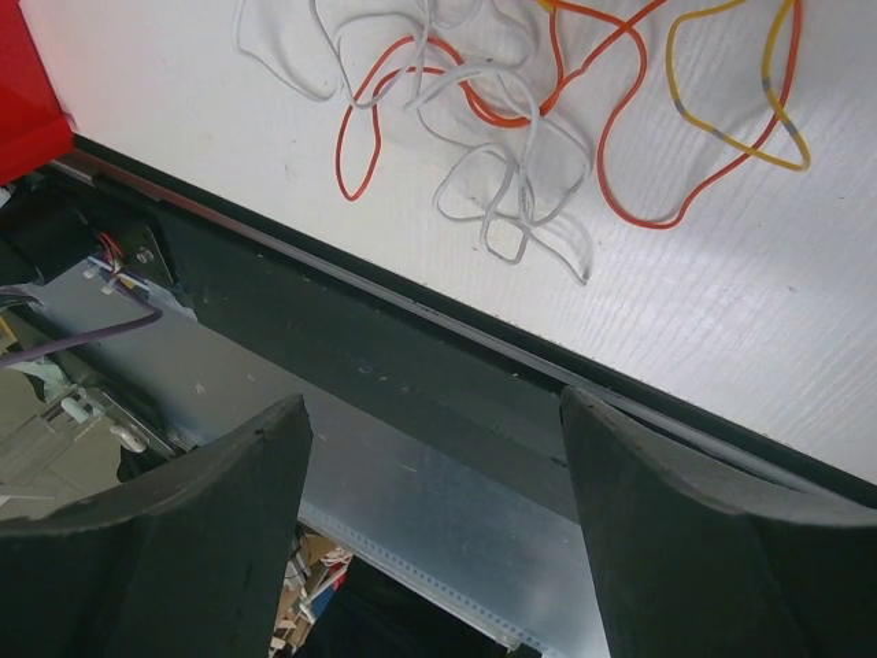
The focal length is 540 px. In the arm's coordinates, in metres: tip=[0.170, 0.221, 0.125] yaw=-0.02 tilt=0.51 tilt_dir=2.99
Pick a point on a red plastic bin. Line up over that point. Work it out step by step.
Red plastic bin: pixel (34, 130)
Where the gripper would land: (573, 198)
Gap right in the picture ~ -0.352 m
Gap up in the picture ~ -0.038 m, after correcting for the viewing angle (in raw pixels, the point is above the landing spot)
Picture right, in the arm's axes = (cos(yaw), sin(yaw)) = (cos(-0.02), sin(-0.02)) = (1.000, -0.020)
Picture up, in the arm's axes = (-sin(yaw), cos(yaw)) = (0.020, 1.000)
Move = gap right * picture right + gap up * picture up = -0.352 * (1.000, -0.020) + (-0.038) * (0.020, 1.000) = (-0.353, -0.031) m
Target = tip + move = (0.170, 0.221) + (-0.353, -0.031) = (-0.183, 0.190) m
Length of the move = sqrt((-0.353)**2 + (-0.031)**2) = 0.354 m
Lined up to begin with (within 0.02 m)? 0.354 >= 0.02, so no
